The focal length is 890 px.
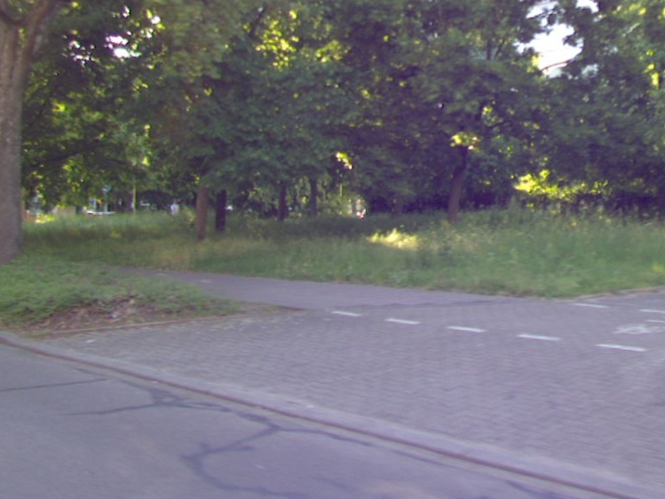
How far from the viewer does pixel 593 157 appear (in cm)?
2031

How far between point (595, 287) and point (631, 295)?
553mm

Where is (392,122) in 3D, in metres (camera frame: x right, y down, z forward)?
(1.36, -2.75, 19.66)

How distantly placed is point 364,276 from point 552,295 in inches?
151

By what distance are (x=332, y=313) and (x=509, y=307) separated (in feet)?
7.37

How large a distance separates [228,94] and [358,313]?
33.4 ft

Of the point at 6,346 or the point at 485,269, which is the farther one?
the point at 485,269

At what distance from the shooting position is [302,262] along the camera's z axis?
17711mm

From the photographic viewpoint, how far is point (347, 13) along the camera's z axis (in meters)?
20.8

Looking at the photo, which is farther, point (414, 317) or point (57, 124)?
point (57, 124)

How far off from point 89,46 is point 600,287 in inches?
780

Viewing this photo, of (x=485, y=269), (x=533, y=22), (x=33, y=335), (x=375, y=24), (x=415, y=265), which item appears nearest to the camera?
(x=33, y=335)

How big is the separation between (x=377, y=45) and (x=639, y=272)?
8712 mm

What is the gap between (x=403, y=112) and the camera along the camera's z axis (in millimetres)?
19755

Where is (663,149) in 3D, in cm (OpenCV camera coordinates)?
(919, -266, 2348)

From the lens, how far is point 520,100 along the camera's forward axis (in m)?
19.8

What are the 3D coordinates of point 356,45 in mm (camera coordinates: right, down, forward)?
(566, -4511, 20080)

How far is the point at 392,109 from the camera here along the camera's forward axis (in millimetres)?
19900

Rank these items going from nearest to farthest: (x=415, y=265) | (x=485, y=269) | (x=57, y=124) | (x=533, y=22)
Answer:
(x=485, y=269)
(x=415, y=265)
(x=533, y=22)
(x=57, y=124)

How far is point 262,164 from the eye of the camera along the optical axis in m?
18.8

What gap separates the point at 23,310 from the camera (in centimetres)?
1221

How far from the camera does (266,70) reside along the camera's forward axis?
67.4 ft

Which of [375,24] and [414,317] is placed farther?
[375,24]
